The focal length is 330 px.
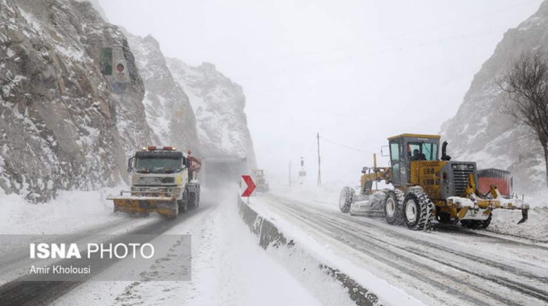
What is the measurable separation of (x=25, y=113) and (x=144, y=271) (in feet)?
40.3

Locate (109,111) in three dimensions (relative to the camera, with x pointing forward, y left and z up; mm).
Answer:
(23234, 11556, 2956)

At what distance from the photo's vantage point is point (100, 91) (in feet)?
72.5

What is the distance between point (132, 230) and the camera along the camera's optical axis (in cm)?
920

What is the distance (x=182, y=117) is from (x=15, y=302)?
55.8 m

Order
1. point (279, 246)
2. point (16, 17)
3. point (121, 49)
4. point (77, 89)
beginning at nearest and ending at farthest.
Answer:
point (279, 246) → point (16, 17) → point (77, 89) → point (121, 49)

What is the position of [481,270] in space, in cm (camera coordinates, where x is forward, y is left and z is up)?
(514, -324, -183)

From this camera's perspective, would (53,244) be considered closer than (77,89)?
Yes

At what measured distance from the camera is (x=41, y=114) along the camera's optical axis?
14508 mm

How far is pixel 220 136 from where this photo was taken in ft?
244

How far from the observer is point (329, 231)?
29.5ft

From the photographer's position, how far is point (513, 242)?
24.5 ft

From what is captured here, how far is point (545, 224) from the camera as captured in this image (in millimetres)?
9406

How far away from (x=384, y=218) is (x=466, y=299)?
8.90 m

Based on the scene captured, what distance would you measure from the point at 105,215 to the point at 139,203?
4.16ft

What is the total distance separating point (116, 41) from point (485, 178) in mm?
27836

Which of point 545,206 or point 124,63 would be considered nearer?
point 545,206

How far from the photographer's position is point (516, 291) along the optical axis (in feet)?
13.9

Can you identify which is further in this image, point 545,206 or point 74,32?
point 74,32

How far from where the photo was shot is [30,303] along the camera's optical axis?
12.6ft

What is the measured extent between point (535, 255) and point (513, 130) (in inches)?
1887

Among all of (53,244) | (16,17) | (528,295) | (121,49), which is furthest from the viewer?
(121,49)

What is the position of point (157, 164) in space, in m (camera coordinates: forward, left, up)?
(14.12, 4.98, -0.47)
